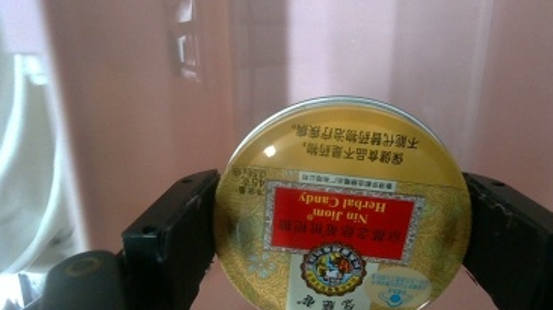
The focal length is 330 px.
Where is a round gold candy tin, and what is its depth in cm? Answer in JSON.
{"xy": [342, 206], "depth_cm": 8.1}
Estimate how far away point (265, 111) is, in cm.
19.6
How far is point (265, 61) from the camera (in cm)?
18.8
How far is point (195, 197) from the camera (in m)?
0.079
